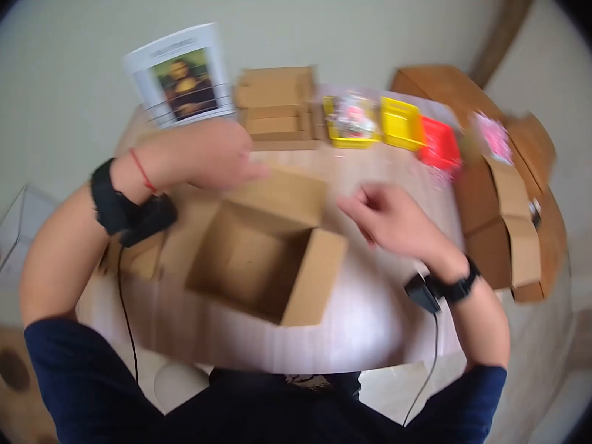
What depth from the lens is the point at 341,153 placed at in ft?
1.777

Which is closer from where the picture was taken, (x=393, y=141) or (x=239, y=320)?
(x=239, y=320)

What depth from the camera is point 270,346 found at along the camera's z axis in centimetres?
40.0

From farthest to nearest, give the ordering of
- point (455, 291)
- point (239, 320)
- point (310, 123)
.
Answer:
1. point (310, 123)
2. point (239, 320)
3. point (455, 291)

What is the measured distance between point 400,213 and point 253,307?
32.0 cm

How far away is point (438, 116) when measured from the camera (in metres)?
0.648

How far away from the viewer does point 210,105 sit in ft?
1.810

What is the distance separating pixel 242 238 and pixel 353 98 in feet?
1.328

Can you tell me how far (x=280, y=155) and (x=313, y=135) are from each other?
9.6cm

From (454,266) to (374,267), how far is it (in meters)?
0.253

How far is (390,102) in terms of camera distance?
22.44 inches

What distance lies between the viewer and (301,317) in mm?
276

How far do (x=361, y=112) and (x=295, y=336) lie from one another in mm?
501

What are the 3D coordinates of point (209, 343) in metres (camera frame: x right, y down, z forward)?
(-0.174, 0.249, 0.395)

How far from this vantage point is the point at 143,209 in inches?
7.16

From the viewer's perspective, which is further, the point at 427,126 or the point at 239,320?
the point at 427,126

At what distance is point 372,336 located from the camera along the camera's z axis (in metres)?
0.405

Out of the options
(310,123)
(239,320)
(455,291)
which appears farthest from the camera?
(310,123)

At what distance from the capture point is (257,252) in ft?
1.466

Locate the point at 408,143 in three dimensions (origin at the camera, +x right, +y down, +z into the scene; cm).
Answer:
(30.8, -21.4, 54.3)

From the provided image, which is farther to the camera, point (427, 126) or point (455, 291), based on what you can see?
point (427, 126)

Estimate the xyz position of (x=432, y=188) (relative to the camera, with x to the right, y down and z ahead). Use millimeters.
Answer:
(365, -90, 529)

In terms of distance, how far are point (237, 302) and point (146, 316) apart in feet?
0.758
